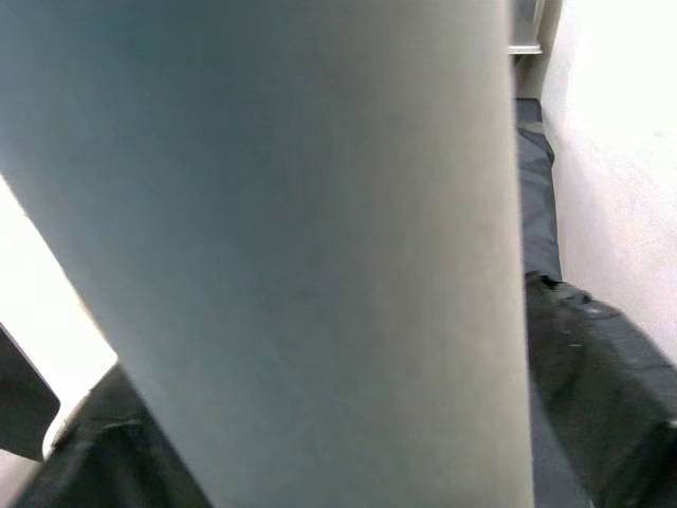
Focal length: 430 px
what depth is point <113, 69> at
Measure in metres. Number only.
Answer:
0.042
Looking at this photo, is point <335, 146> farther from the camera than point <550, 161>?
Answer:
No
what is distance of point <219, 213> to the camera
Measure in metres. Number only.
Answer:
0.047
Measure how much further back point <160, 484> is relative to point <254, 214>. Measure in metres. Number only.
Answer:
0.020
